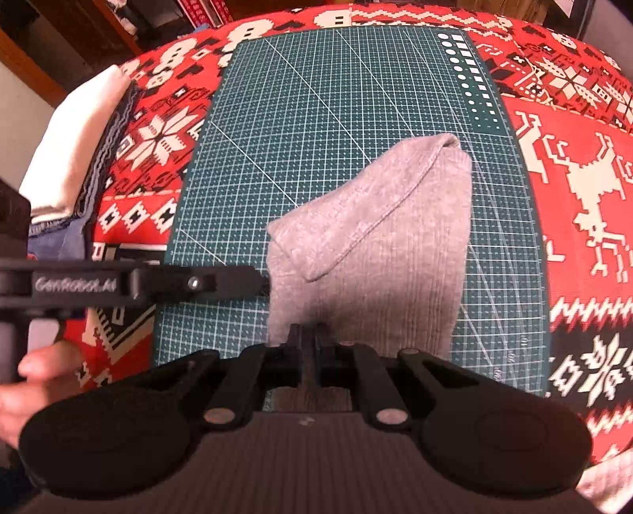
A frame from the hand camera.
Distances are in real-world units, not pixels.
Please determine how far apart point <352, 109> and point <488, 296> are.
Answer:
19.0 centimetres
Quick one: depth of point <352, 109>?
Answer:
23.6 centimetres
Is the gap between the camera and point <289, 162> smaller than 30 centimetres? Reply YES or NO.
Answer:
YES
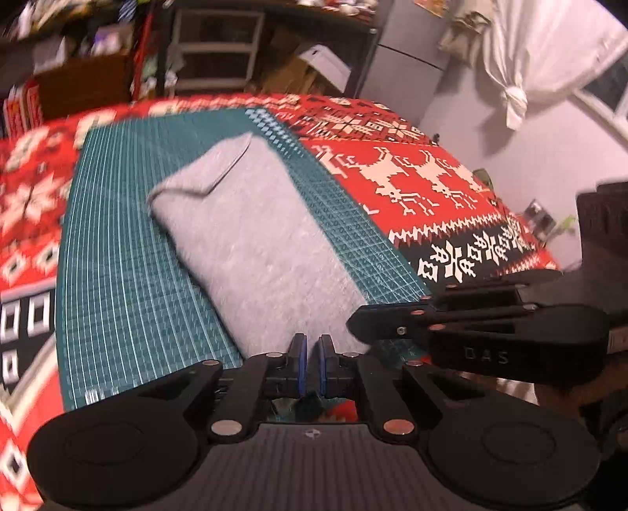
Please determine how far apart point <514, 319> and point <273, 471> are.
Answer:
11.4 centimetres
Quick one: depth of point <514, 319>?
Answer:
10.5 centimetres
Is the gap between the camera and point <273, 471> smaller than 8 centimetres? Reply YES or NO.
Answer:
YES
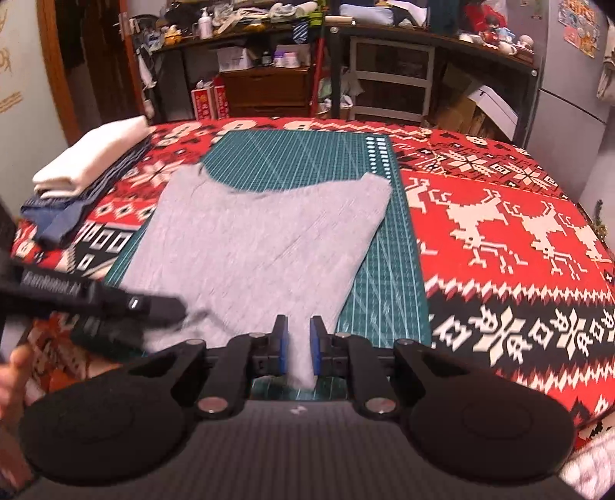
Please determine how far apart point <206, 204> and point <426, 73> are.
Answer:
153.9 centimetres
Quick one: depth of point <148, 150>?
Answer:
48.5 centimetres
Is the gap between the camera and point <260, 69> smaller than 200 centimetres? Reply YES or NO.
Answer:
YES
